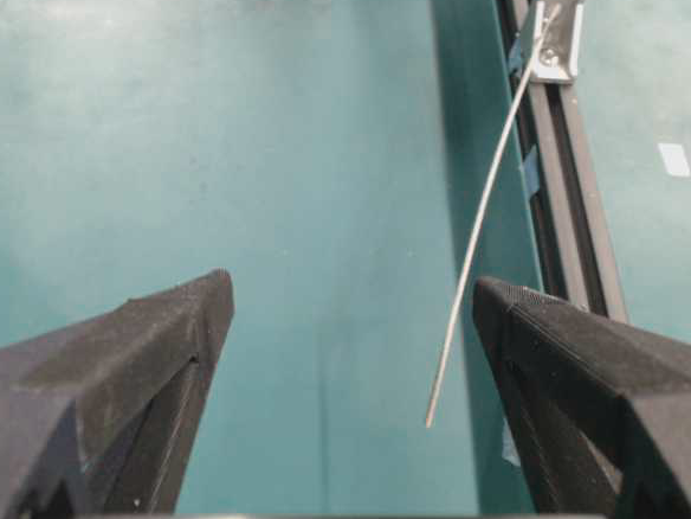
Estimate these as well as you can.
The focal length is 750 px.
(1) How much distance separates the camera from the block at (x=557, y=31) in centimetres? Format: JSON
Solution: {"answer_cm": 31.0}
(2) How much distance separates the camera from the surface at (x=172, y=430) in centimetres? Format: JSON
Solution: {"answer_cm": 13.2}
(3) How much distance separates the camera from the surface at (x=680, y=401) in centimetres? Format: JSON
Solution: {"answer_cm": 9.2}
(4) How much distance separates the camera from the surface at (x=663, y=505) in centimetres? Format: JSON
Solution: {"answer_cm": 9.0}
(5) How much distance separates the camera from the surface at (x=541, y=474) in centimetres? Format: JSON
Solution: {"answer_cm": 13.1}
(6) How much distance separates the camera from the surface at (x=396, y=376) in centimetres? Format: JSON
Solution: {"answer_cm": 27.0}
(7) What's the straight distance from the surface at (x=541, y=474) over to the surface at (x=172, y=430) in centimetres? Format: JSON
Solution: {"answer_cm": 6.5}
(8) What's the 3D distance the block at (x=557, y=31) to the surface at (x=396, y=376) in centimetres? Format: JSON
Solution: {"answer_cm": 15.7}
